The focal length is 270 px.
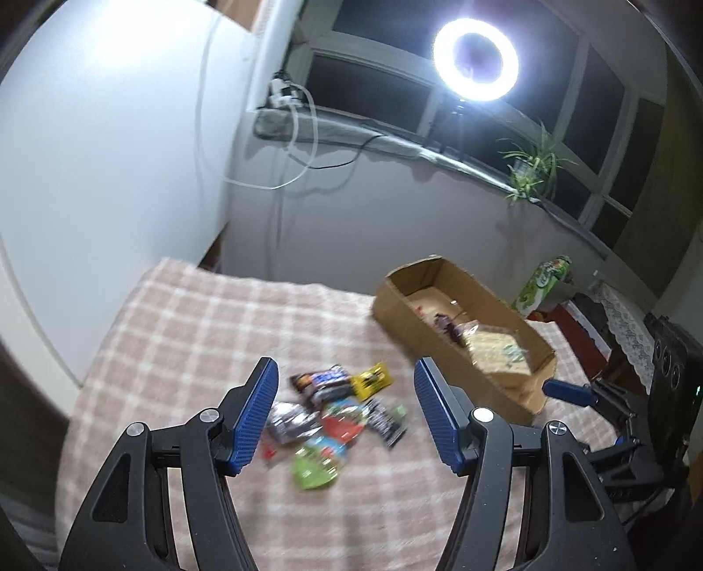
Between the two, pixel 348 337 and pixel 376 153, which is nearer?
pixel 348 337

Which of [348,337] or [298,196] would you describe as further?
[298,196]

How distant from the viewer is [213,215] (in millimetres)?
573

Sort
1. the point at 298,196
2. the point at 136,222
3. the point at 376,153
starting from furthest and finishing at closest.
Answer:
the point at 298,196
the point at 376,153
the point at 136,222

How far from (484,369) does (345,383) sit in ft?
0.574

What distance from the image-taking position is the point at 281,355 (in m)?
0.282

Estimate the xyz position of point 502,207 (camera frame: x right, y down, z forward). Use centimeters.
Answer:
(48.9, -26.5, 72.2)

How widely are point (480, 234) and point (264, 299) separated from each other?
0.726 m

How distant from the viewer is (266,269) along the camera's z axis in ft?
2.708

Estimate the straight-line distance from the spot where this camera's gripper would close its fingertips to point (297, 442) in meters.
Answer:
0.136

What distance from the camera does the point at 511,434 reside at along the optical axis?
0.203ft

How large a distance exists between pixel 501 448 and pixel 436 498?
20.8 cm

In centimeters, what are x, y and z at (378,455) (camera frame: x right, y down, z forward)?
(3.0, 15.5, 22.1)

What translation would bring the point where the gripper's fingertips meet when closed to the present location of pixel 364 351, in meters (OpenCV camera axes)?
(0.021, 0.037, 0.188)

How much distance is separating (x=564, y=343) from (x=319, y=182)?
723 mm

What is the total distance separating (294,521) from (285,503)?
17 millimetres

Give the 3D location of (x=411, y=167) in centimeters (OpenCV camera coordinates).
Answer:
(17.1, -33.0, 64.9)

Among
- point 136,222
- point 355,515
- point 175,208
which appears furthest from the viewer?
point 175,208

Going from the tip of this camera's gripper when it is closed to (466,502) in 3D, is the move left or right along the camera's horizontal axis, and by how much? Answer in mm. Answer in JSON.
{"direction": "right", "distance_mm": 28}

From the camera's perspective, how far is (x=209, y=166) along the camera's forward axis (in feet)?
1.494

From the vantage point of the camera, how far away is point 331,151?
2.022 ft

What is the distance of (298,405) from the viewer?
0.218 metres

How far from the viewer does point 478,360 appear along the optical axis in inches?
11.85

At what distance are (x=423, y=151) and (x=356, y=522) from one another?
0.740 meters

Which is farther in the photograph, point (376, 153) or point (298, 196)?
point (298, 196)

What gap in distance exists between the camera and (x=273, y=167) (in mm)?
629

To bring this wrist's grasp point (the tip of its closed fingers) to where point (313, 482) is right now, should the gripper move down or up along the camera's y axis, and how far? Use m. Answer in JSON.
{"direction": "down", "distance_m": 0.117}
